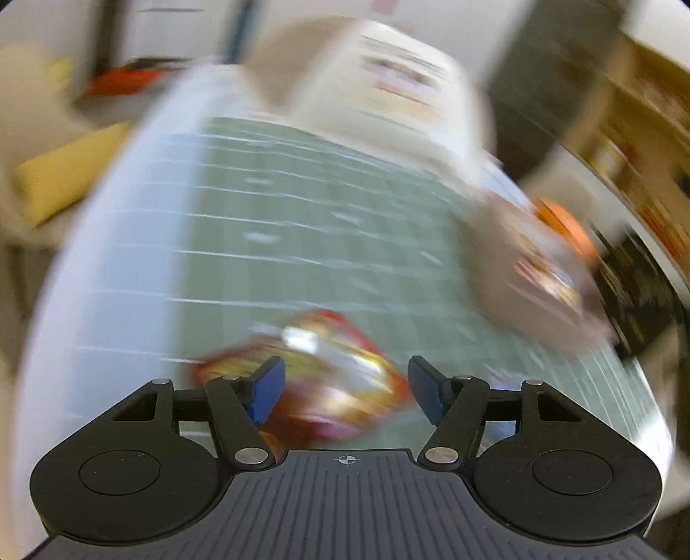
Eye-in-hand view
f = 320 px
### The green checked tablecloth near 276,241 to pixel 409,317, how far?
[A] 140 mm [B] 338 mm [C] 218 mm
A

### Find the depth of the green checked tablecloth near 276,241.
[A] 477 mm [B] 291 mm
B

### How far do you reckon pixel 96,296 is from pixel 603,330?
[A] 1052 mm [B] 522 mm
B

### distance pixel 543,520 and pixel 229,345
[A] 206 mm [B] 298 mm
A

### Range to pixel 409,317?
[A] 602 mm [B] 1250 mm [C] 290 mm
C

### nearer the camera? pixel 603,330 or pixel 506,73
[A] pixel 603,330 [B] pixel 506,73
A

### Work out how far pixel 229,345 is from the camera's viewpoint.
[A] 377 mm [B] 208 mm [C] 681 mm [D] 1233 mm
B

### How far away does pixel 96,296 sit from the point where this was shot?
[A] 264 mm [B] 131 mm [C] 186 mm [D] 374 mm
C

